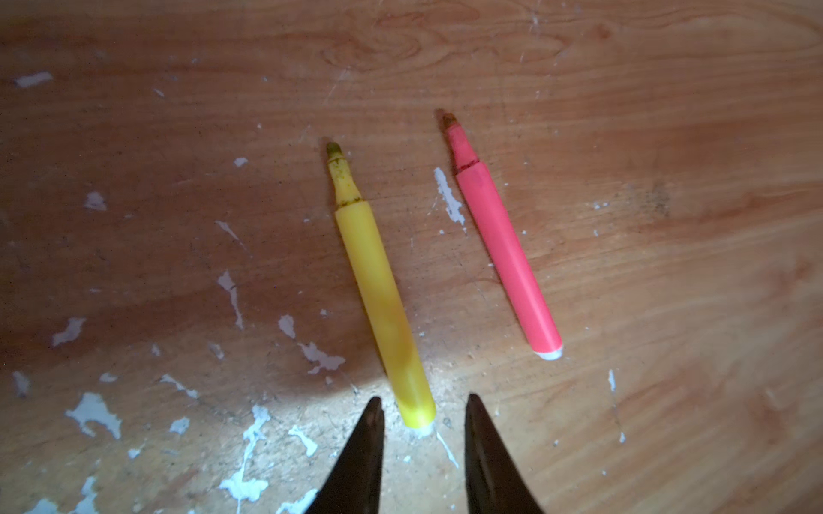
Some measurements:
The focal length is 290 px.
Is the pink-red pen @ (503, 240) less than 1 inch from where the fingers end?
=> nope
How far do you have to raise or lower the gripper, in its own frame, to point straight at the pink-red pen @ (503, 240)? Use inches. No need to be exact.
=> up by 1 inch
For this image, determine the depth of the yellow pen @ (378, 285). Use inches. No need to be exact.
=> 5 inches
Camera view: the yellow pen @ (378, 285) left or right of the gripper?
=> left
